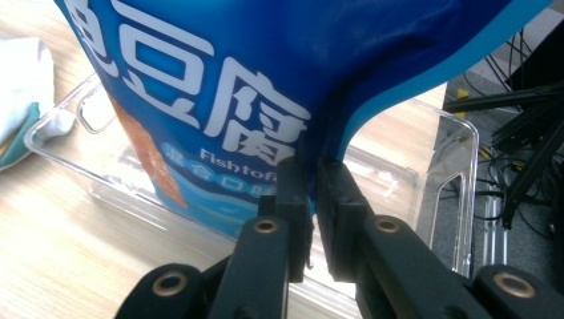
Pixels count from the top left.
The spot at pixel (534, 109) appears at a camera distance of 102.8 centimeters.
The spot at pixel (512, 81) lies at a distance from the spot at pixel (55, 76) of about 147.7 centimeters.
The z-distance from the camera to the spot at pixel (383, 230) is 6.8 centimeters.
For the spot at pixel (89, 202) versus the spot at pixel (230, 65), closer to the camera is the spot at pixel (230, 65).
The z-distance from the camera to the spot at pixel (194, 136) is 13.7 centimeters.
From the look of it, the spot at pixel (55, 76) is 27.4 centimeters from the camera.
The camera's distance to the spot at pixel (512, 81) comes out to 116.4 centimeters.
